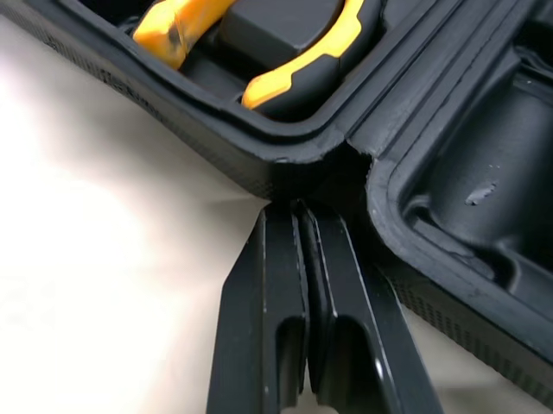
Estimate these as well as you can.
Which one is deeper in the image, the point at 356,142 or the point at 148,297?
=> the point at 148,297
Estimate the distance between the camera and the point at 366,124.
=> 2.9 inches
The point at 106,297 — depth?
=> 3.6 inches
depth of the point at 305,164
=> 2.7 inches
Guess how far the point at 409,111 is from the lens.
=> 3.0 inches
